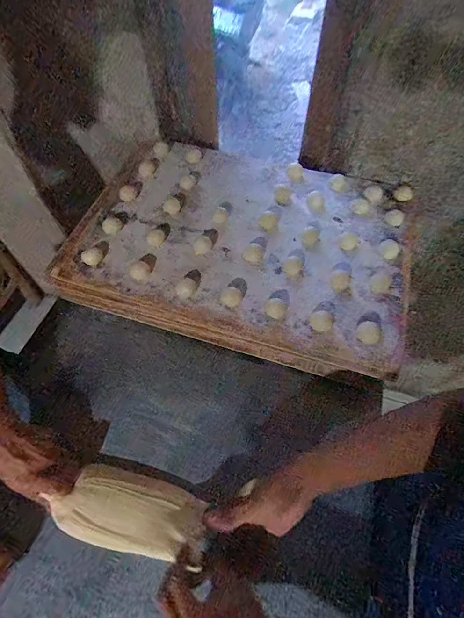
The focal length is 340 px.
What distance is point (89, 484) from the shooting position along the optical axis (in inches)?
18.42

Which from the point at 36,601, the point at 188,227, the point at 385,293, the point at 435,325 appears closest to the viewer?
the point at 36,601

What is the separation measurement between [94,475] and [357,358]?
1.379 feet

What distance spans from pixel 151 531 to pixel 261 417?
21.1 cm

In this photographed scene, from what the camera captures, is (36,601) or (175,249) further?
(175,249)

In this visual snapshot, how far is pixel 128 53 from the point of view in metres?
0.711

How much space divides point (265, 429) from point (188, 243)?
34.8cm

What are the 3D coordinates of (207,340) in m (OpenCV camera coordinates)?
(-0.043, 0.055, 0.595)

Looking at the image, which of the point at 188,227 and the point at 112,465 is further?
the point at 188,227

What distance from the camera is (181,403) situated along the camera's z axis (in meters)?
0.559

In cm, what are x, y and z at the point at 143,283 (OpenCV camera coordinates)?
(-15.4, -4.5, 58.5)

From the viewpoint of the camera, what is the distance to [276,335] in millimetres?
531

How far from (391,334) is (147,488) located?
42.9cm

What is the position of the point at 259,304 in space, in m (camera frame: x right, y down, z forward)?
(0.045, -0.007, 0.551)

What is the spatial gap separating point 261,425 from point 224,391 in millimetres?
86

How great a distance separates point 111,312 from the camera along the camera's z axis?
2.042 ft

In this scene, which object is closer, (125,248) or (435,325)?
(435,325)

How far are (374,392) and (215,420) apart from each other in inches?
9.74

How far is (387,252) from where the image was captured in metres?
0.610

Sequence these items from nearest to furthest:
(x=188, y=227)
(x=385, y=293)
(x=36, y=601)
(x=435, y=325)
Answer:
1. (x=36, y=601)
2. (x=435, y=325)
3. (x=385, y=293)
4. (x=188, y=227)

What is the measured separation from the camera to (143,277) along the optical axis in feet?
1.929

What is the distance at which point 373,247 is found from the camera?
0.618 metres

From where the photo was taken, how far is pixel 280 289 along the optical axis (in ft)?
1.866
